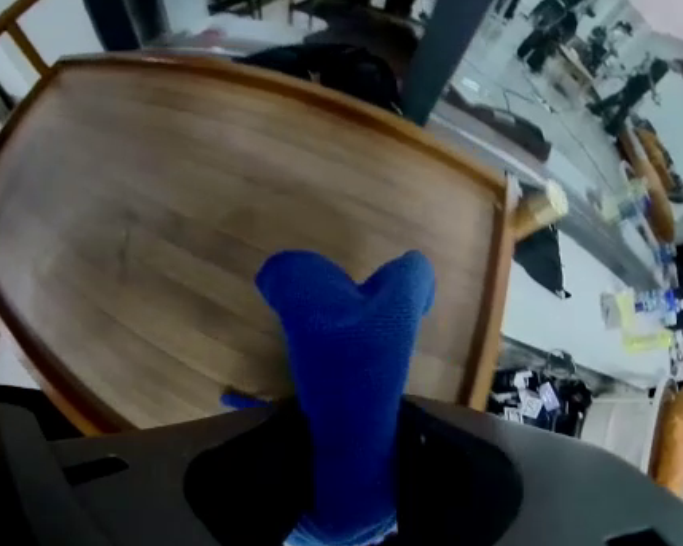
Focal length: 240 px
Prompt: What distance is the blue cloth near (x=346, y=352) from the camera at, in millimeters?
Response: Approximately 75 millimeters.

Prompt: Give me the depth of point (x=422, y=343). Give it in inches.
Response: Approximately 5.7 inches.

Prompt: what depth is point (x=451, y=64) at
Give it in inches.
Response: Approximately 12.3 inches.

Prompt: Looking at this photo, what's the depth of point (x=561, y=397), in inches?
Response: Approximately 27.7 inches.

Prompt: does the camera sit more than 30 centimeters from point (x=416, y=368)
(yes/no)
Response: No.

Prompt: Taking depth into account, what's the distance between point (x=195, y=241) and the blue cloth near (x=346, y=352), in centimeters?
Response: Approximately 13.1 centimeters.

